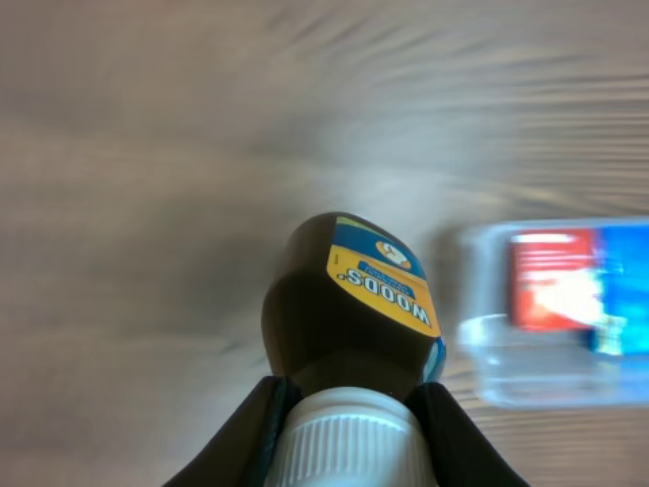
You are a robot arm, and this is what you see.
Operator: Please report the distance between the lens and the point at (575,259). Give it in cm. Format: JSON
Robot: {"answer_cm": 35.2}
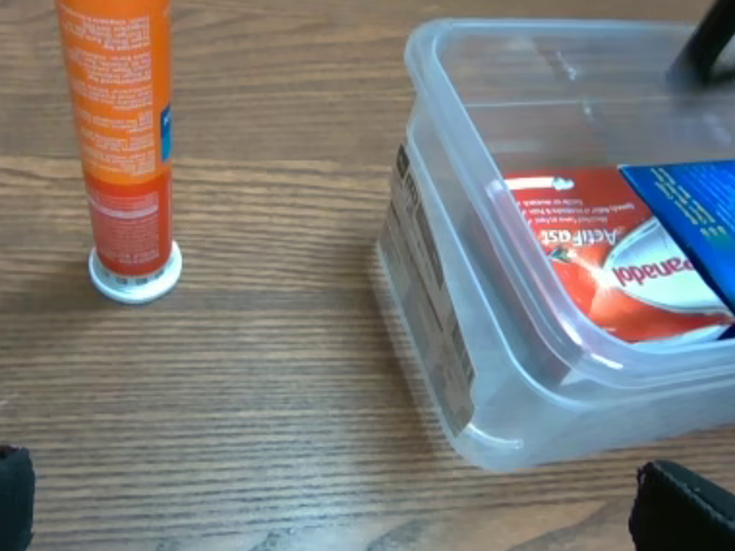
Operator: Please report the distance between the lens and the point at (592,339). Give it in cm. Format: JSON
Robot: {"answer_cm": 14.2}
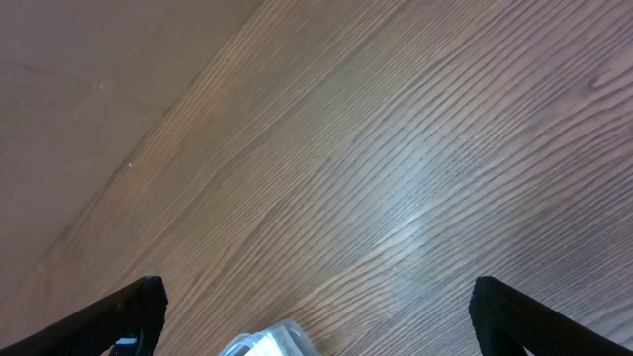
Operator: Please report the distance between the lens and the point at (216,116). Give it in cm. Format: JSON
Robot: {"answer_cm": 49.1}
